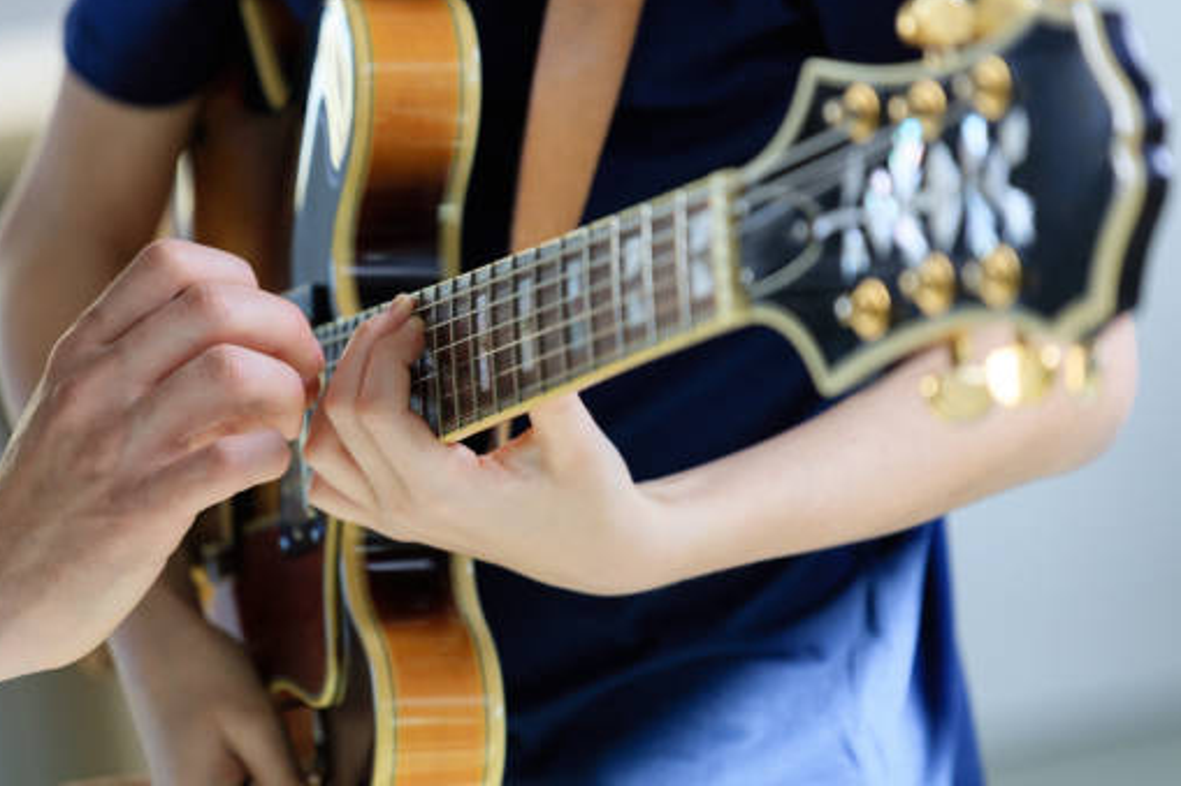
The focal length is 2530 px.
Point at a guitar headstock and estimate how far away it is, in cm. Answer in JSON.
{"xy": [961, 191], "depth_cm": 100.9}
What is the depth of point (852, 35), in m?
1.32
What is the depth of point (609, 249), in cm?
112.7
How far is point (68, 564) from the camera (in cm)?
129.4
